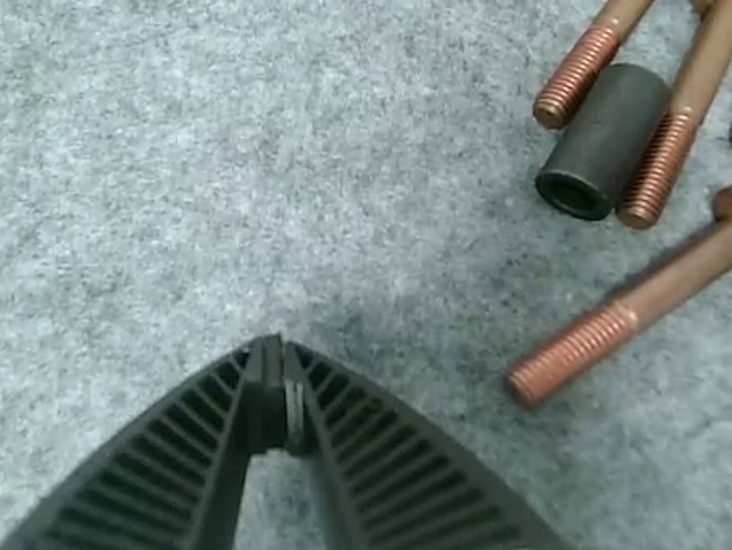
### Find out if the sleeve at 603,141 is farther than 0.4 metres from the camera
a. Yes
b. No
b.

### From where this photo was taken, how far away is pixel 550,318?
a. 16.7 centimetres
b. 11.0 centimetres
a.

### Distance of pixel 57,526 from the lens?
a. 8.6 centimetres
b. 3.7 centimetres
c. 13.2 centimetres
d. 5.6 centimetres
a.

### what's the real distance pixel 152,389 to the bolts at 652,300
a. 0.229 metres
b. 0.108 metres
b.

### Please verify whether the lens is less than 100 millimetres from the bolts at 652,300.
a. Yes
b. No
b.

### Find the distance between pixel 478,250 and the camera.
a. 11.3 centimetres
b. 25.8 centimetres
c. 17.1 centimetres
c.

